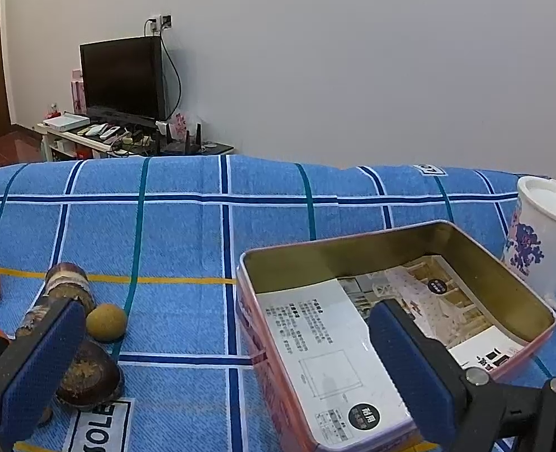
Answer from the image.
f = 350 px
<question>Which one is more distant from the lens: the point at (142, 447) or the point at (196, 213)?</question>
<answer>The point at (196, 213)</answer>
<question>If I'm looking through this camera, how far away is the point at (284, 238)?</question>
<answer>Approximately 30.9 centimeters</answer>
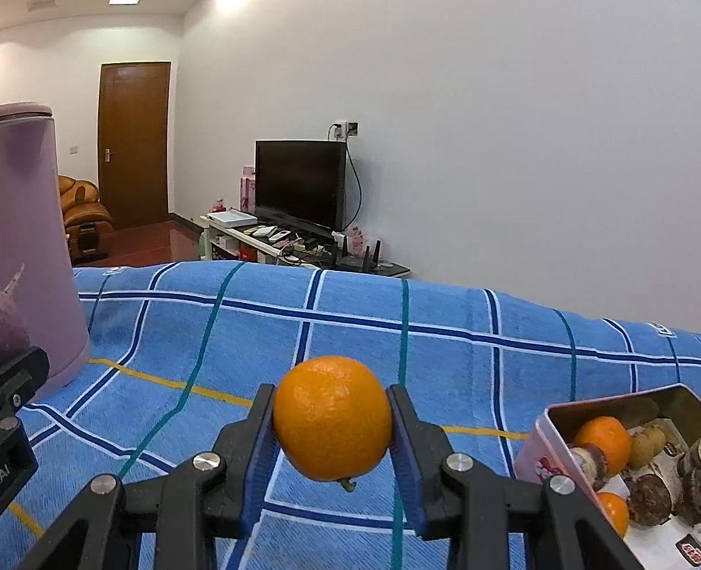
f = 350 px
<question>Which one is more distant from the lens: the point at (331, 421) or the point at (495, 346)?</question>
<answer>The point at (495, 346)</answer>
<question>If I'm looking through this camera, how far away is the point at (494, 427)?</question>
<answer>Approximately 23.1 centimeters</answer>
